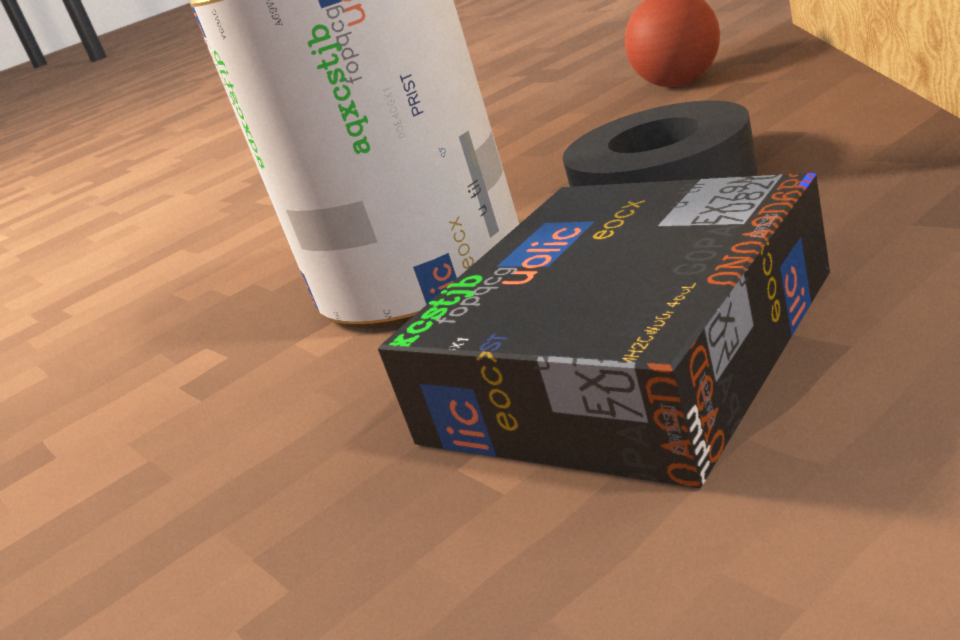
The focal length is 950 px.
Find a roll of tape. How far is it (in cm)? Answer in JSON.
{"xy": [659, 128], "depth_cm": 34.1}
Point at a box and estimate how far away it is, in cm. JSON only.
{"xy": [617, 326], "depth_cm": 19.2}
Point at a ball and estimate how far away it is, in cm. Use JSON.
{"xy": [672, 40], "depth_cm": 41.2}
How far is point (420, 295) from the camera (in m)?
0.29
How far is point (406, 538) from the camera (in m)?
0.20
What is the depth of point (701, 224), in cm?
22.4
